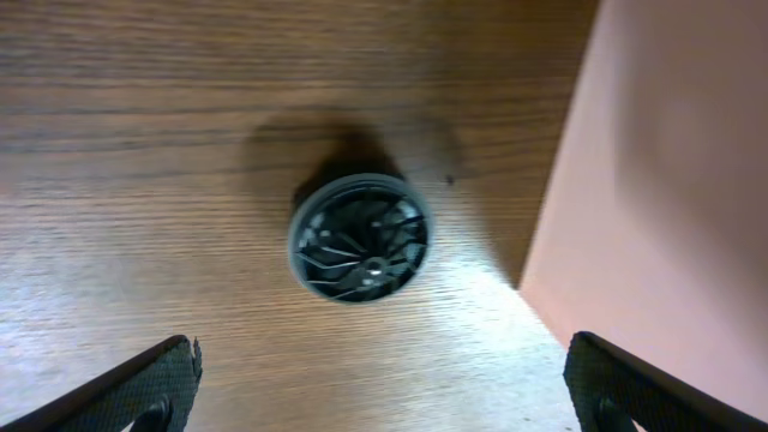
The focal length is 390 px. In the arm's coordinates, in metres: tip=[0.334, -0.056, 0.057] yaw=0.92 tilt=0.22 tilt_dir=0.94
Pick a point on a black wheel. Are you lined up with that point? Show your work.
Black wheel: pixel (361, 226)
Going straight down, the gripper lands at: (355, 252)
Gap right in the picture ≈ 0.003 m
Gap up in the picture ≈ 0.010 m
Picture right, in the arm's axes = (cos(yaw), sin(yaw)) = (cos(0.92), sin(0.92)) = (0.606, 0.796)
Picture up, in the arm's axes = (-sin(yaw), cos(yaw)) = (-0.796, 0.606)
Move = gap right × picture right + gap up × picture up = 0.003 × (0.606, 0.796) + 0.010 × (-0.796, 0.606) = (-0.006, 0.008) m
Target = tip + move = (0.334, -0.056) + (-0.006, 0.008) = (0.328, -0.048) m
Length of the move = √((-0.006)² + 0.008²) = 0.010 m
Lined up (within 0.02 m)? 0.010 < 0.02, so yes
